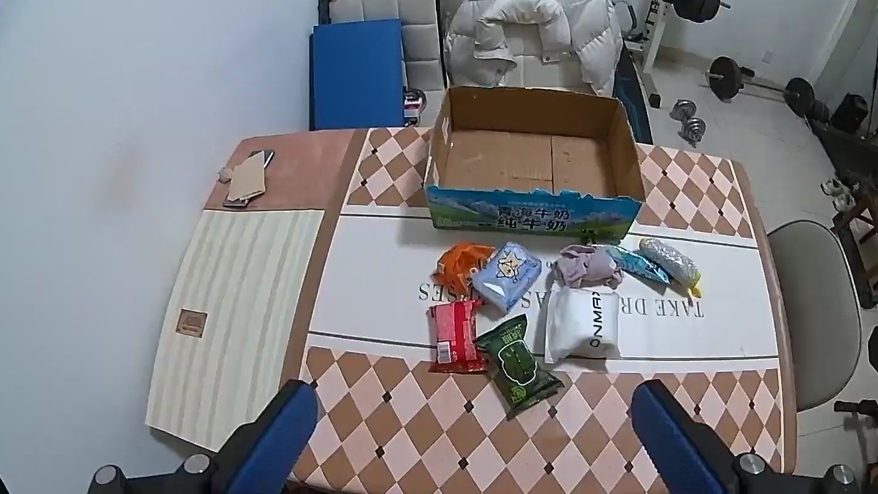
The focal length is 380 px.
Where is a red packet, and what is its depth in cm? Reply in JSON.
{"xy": [456, 336], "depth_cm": 53.3}
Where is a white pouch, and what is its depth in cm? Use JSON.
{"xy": [583, 333], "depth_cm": 49.8}
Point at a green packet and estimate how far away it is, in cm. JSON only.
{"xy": [521, 367], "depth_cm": 49.9}
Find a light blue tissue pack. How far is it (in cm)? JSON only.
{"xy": [508, 277], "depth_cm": 57.2}
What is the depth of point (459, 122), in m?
0.724
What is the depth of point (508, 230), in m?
0.629
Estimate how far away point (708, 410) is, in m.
0.490
